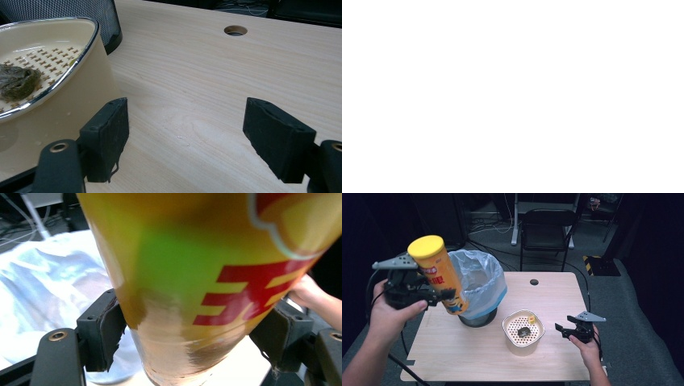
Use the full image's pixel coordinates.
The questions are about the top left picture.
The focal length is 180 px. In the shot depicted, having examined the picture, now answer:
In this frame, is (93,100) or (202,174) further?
(202,174)

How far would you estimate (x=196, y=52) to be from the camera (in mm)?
345

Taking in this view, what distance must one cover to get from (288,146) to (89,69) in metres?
0.139

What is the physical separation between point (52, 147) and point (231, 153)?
7.25 inches

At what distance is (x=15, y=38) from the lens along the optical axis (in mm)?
193

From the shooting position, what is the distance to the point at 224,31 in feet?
1.311

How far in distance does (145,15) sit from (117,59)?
20.9 centimetres

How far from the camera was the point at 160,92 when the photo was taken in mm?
278

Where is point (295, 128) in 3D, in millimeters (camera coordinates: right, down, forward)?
(47, 12, 65)

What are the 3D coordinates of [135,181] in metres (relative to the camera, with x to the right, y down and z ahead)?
(-0.038, 0.093, 0.190)

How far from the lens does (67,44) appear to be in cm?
19.8

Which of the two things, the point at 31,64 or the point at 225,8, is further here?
the point at 225,8

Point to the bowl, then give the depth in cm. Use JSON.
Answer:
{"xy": [52, 87], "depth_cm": 10.7}

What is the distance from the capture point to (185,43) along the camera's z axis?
37.2cm

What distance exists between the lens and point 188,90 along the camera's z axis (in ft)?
0.904

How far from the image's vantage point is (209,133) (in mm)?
221

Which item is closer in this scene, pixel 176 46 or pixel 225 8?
pixel 176 46

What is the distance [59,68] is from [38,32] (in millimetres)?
67
